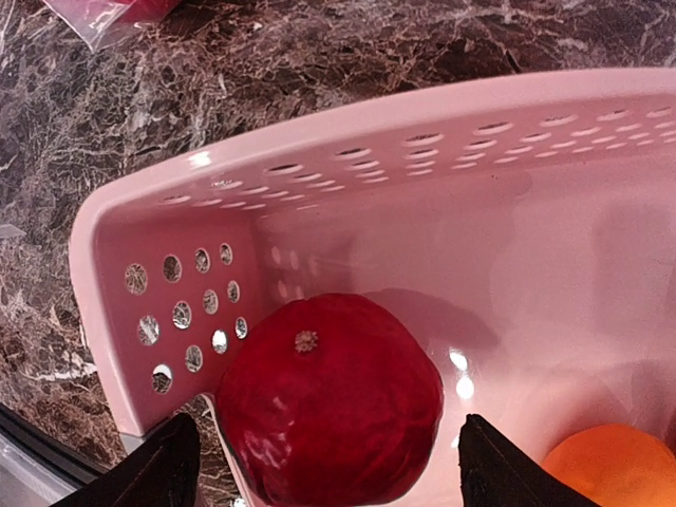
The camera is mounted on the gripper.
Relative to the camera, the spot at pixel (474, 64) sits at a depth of 0.12 m.
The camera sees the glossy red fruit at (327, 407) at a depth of 0.08 m.
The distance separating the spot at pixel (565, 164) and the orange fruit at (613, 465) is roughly 0.12 m.
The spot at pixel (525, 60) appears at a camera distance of 0.12 m.
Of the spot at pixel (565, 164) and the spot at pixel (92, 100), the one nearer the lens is the spot at pixel (565, 164).
